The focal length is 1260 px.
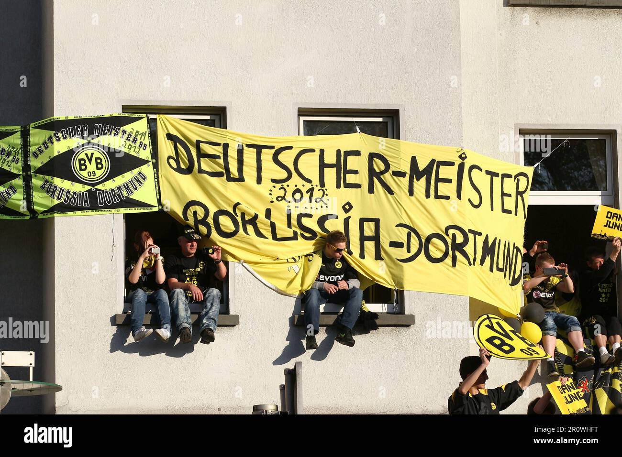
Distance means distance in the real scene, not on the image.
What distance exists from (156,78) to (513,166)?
3.76 m

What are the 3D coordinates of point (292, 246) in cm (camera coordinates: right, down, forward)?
(-18, 17, 1209)

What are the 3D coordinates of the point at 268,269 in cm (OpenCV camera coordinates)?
(-40, 39, 1199)

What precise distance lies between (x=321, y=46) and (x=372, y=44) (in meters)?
0.53

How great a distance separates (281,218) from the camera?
12141mm

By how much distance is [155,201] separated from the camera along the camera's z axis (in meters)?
11.9

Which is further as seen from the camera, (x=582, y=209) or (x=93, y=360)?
(x=582, y=209)

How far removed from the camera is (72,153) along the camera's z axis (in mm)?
12008

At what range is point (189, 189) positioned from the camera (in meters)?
12.0

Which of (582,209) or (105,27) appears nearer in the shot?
(105,27)

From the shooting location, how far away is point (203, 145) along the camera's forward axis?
12125 millimetres

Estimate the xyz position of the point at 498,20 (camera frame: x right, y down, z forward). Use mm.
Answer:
(2060, -2291, 13859)

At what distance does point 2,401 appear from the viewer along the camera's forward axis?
904 cm

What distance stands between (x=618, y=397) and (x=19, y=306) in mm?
6137

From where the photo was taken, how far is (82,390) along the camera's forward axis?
1166 cm

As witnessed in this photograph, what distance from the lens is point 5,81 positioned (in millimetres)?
13133

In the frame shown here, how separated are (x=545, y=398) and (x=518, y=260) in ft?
4.73

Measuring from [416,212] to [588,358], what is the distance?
232 centimetres

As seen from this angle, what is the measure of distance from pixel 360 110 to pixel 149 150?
225 centimetres

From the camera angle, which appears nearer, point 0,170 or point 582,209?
point 0,170
